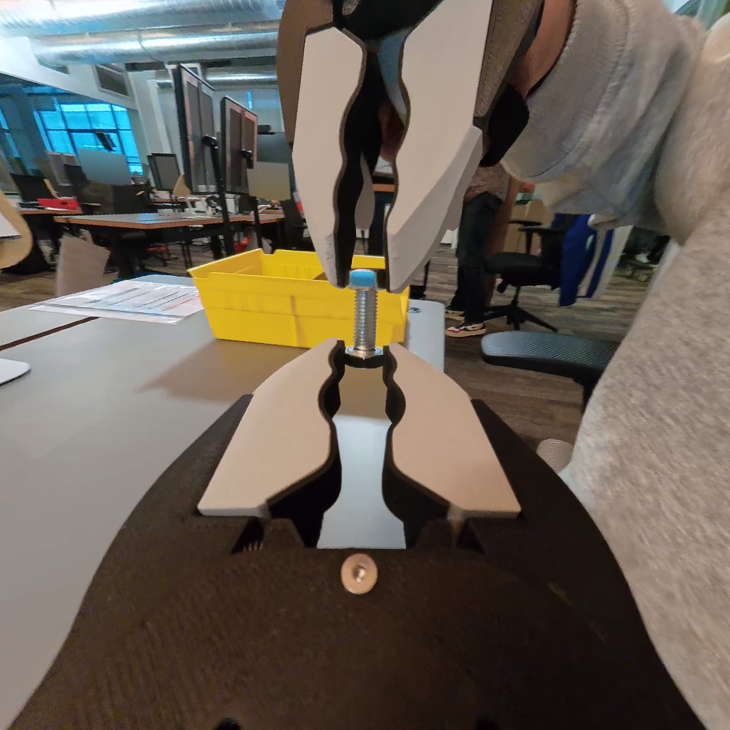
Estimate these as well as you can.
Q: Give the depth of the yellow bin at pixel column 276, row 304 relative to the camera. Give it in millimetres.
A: 410 mm.
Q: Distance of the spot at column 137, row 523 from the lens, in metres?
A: 0.061 m.
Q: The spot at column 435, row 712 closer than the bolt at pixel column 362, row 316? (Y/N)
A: Y.
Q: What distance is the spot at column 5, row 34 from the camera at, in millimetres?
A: 4423 mm.
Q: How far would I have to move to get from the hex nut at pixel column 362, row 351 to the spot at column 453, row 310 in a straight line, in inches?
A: 102.8 in.
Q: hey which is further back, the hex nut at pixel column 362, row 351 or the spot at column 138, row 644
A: The hex nut at pixel column 362, row 351.
